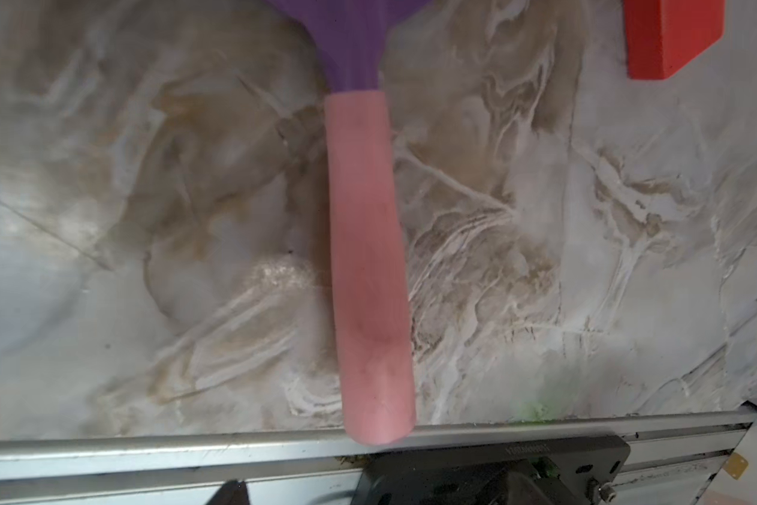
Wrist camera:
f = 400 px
object length the pink handle: 10 cm
true width of the pink handle: 2 cm
the pink handle depth estimate: 12 cm
